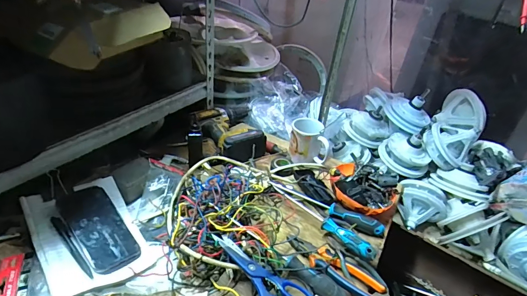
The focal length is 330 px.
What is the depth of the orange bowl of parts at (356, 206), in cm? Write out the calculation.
Edges: (331, 171), (393, 215)
Real size across the view ≈ 16.9 cm
Apparent size = √((393 - 331)² + (215 - 171)²) = 76 px
Depth = focal length · real size / apparent size = 330 · 16.9 / 76 = 73.4 cm
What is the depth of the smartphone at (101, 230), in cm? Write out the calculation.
Edges: (70, 193), (117, 270)
Real size across the view ≈ 15.7 cm
Apparent size = √((117 - 70)² + (270 - 193)²) = 90 px
Depth = focal length · real size / apparent size = 330 · 15.7 / 90 = 57.6 cm
